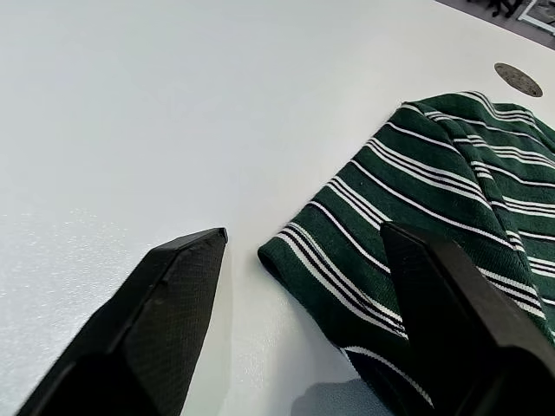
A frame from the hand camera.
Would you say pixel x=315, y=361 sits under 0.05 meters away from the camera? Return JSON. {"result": false}
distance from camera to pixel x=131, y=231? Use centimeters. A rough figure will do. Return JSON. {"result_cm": 11}
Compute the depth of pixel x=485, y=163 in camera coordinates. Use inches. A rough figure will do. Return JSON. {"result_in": 7}
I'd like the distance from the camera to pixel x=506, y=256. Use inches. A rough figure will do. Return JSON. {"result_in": 5}
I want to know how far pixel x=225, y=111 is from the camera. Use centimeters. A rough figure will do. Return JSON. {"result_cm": 16}
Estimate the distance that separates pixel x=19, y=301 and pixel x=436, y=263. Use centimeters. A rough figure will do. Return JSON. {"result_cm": 14}
